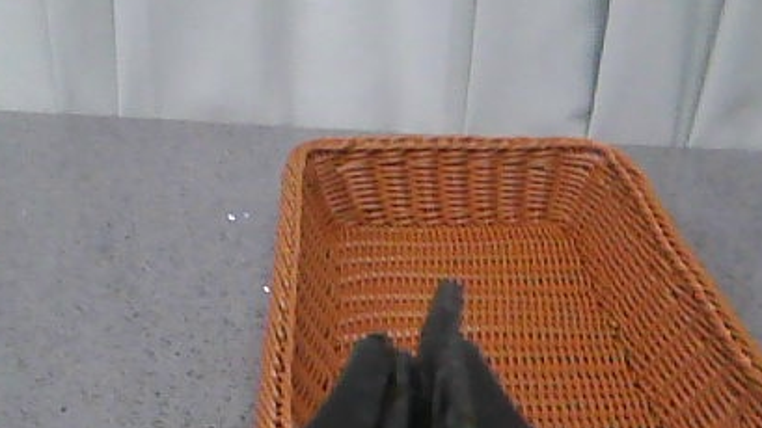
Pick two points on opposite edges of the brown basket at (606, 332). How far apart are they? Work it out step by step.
Physical size ≈ 24.8 cm
Edge pixels: (272, 291), (754, 345)
Apparent size = √((754 − 272)² + (345 − 291)²) = 485 px
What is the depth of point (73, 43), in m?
0.799
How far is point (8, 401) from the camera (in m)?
0.493
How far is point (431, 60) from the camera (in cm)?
81.4
